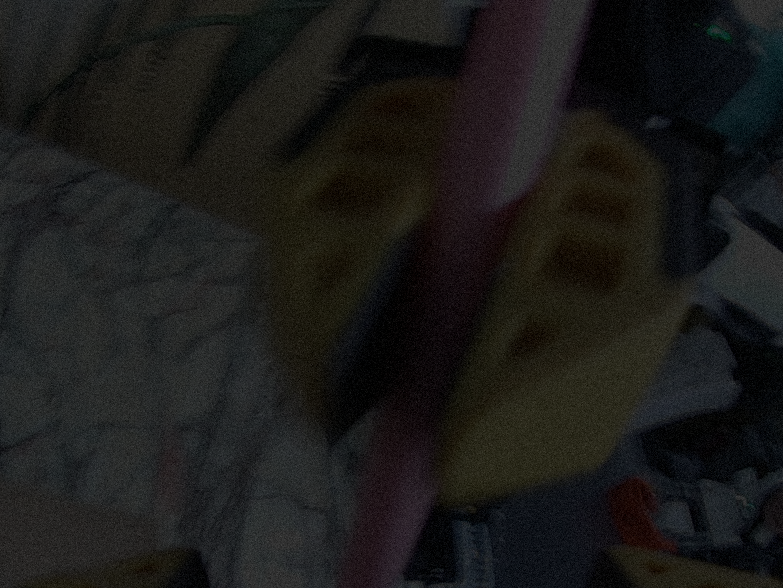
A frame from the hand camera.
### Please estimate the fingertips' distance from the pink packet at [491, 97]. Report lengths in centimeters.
about 8.3 cm

